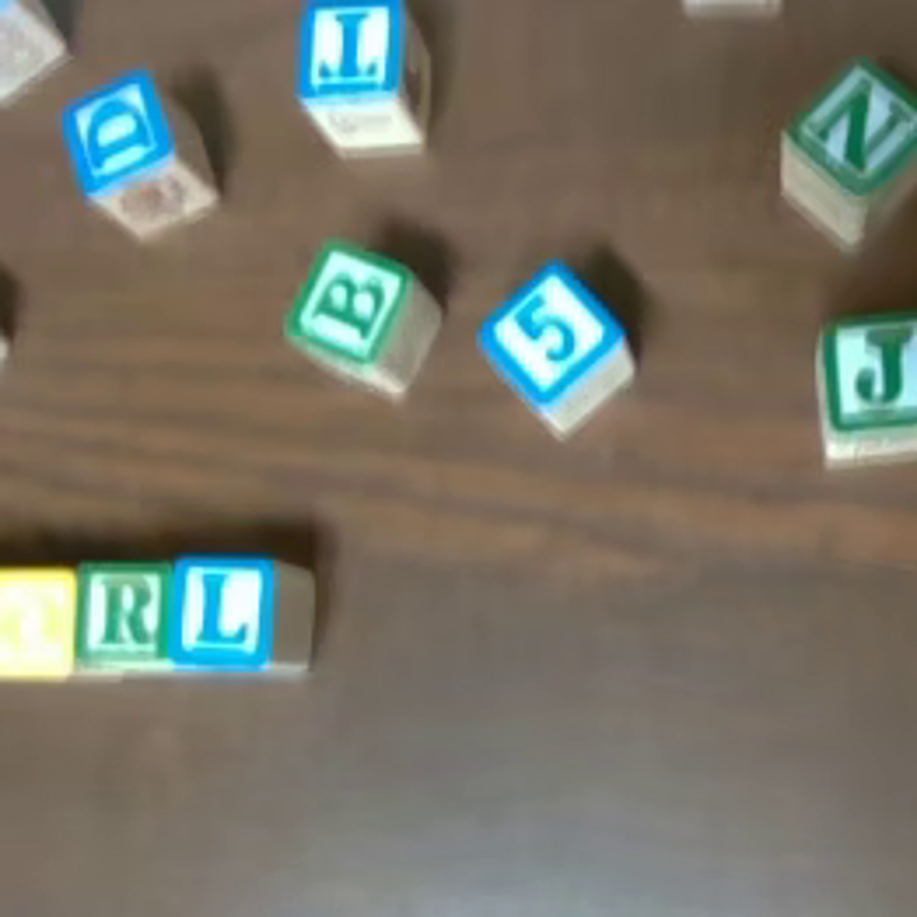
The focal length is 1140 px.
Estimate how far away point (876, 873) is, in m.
0.310
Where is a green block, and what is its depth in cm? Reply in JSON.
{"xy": [124, 610], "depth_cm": 32.1}
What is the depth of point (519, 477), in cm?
33.5
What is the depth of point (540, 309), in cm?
30.6
